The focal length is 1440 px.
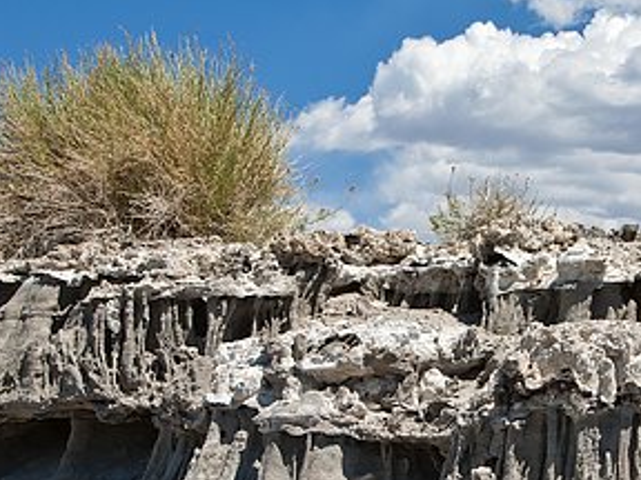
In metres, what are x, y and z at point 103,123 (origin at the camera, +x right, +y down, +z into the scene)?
(-1.62, -0.87, 11.40)

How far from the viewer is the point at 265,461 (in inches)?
283

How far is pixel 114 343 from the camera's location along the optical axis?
27.7ft

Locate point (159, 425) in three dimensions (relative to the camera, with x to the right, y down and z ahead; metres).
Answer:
(-0.89, 1.03, 8.14)

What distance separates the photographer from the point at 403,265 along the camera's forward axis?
873cm

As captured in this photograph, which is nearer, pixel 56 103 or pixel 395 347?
pixel 395 347

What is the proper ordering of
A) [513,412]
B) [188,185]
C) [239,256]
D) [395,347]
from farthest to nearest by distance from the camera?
[188,185], [239,256], [395,347], [513,412]

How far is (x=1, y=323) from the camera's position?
9.07 m

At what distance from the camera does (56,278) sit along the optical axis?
9142mm

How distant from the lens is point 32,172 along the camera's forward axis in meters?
11.5

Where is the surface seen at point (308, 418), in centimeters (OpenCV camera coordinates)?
(-6, 89, 719)

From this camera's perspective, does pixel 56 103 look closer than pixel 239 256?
No

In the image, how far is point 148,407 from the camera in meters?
8.28

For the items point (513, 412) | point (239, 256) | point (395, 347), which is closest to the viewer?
point (513, 412)

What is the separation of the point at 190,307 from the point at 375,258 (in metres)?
1.19

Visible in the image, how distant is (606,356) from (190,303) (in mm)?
3147

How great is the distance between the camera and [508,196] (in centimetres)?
1093

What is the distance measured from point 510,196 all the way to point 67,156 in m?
3.39

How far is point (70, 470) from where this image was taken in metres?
8.69

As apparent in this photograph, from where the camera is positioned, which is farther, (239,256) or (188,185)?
(188,185)

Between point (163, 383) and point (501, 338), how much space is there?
6.78 feet

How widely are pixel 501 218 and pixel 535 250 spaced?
1.44 m

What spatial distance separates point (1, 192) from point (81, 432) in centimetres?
343
